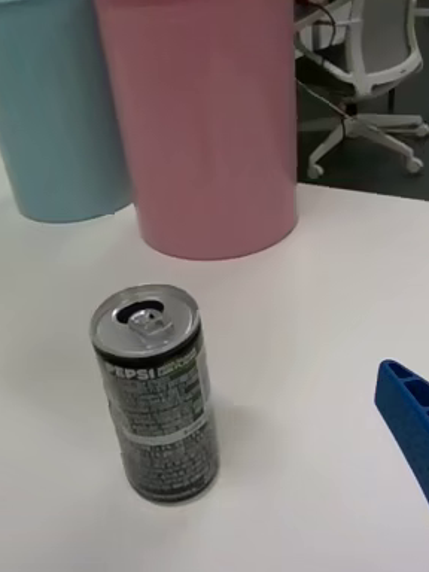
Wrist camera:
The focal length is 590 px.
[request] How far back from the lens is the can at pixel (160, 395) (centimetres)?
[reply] About 27 cm.
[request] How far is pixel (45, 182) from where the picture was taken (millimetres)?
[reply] About 562 mm.
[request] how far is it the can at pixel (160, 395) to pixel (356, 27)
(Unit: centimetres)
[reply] About 223 cm.
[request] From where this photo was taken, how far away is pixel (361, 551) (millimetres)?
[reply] About 287 mm.
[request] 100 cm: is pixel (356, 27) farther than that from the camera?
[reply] Yep.
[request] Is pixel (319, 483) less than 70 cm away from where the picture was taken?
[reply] Yep.
